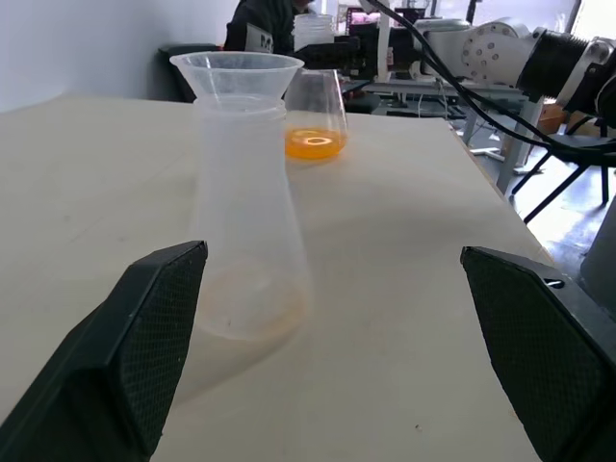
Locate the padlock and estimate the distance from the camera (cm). I can't spot any padlock.
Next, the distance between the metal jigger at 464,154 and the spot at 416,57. I can't answer that: there isn't a metal jigger in the photo.
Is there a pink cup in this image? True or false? false
